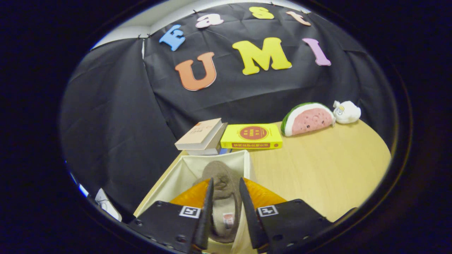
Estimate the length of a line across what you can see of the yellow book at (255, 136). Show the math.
Real size ≈ 27.8 cm
Edge pixels: (222, 137), (280, 136)
Apparent size = √((280 − 222)² + (137 − 136)²) = 58 px
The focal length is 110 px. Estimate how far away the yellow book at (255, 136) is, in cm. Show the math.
Depth = focal length × real size ÷ apparent size = 110 × 27.8 ÷ 58 = 52.7 cm
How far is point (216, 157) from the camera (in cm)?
27.8
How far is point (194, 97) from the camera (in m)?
0.839
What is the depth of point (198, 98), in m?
0.836
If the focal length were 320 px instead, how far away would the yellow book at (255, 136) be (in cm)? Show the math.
Depth = focal length × real size ÷ apparent size = 320 × 27.8 ÷ 58 = 153.4 cm
